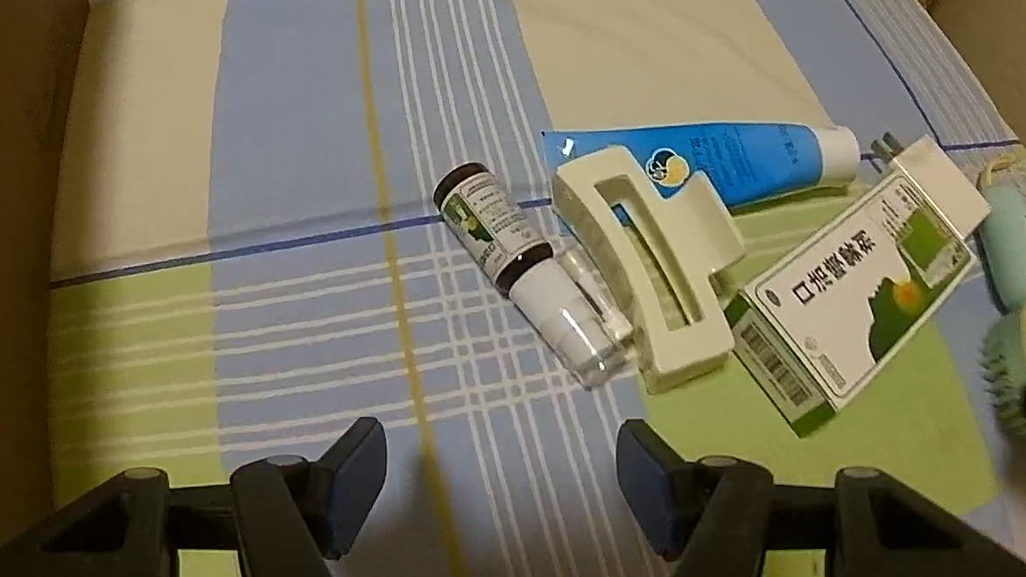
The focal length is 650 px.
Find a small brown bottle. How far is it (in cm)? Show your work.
Position in the image: (509, 256)
Edge pixels: (448, 174), (612, 375)
Apparent span = √((612 − 448)² + (375 − 174)²) = 259 px
Physical span ≈ 9.2 cm
Depth = focal length × physical span ÷ apparent span = 650 × 9.2 ÷ 259 = 23.1 cm
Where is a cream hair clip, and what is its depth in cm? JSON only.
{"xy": [650, 260], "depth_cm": 22.1}
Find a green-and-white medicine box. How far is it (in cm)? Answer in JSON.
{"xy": [854, 298], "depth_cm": 21.4}
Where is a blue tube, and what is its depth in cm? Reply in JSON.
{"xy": [728, 158], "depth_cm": 26.2}
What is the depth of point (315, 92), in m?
0.274
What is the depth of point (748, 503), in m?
0.088
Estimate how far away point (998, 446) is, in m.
0.221
